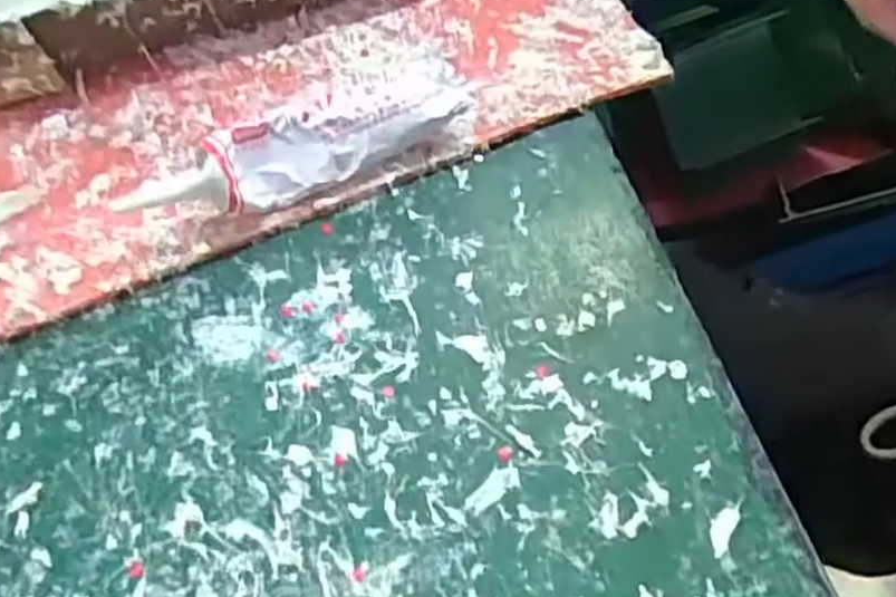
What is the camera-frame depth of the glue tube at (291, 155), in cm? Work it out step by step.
Edges: (120, 198), (458, 117)
Real size parallel to the image plane ≈ 12.5 cm
Size in the image = √((458 - 120)² + (198 - 117)²) = 348 px
Focal length ≈ 830 px
Distance from the camera = focal length × real size / size in the image = 830 × 12.5 / 348 = 29.8 cm
